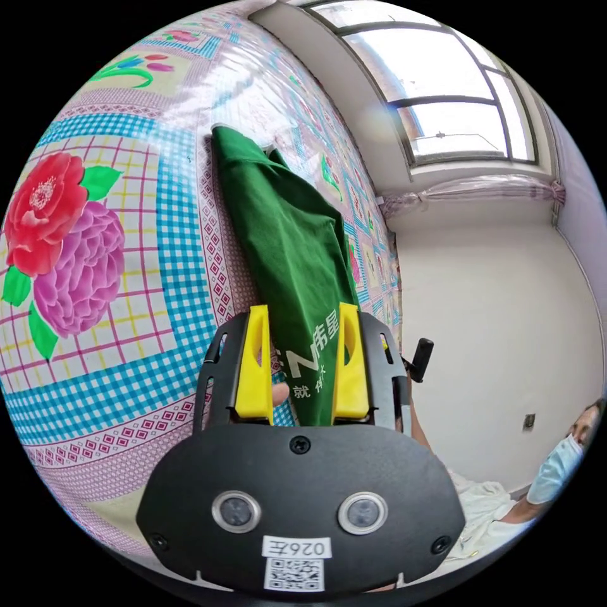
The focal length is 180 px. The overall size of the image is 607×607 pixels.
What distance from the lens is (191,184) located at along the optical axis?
0.12 meters

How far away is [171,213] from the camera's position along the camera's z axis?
0.353 feet

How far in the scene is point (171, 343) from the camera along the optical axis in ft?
0.36

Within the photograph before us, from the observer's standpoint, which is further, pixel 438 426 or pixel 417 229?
pixel 417 229

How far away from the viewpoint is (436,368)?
1.10 metres

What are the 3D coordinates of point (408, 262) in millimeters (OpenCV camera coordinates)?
(1030, -474, 1614)

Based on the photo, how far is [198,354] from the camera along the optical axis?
12.7cm

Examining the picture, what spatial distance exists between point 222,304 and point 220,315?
1.0 cm

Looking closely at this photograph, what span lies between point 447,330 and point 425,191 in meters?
1.35

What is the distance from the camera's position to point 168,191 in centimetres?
10.2

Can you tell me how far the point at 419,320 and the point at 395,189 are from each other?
132.0 centimetres

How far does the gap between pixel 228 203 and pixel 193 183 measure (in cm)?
4.2

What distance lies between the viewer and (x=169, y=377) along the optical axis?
104mm

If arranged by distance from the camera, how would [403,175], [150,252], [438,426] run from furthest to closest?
1. [403,175]
2. [438,426]
3. [150,252]

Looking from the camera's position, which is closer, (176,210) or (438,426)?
(176,210)

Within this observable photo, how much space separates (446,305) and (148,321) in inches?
67.41

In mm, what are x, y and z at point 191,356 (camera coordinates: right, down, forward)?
(-92, 38, 121)

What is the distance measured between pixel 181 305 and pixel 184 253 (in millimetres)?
42

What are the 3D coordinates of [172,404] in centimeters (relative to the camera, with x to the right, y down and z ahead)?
(-10.3, 7.2, 10.1)

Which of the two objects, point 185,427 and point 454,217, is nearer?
point 185,427

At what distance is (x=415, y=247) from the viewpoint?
163.0 centimetres

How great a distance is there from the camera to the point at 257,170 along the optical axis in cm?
15.1

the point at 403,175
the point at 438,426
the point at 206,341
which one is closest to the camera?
the point at 206,341
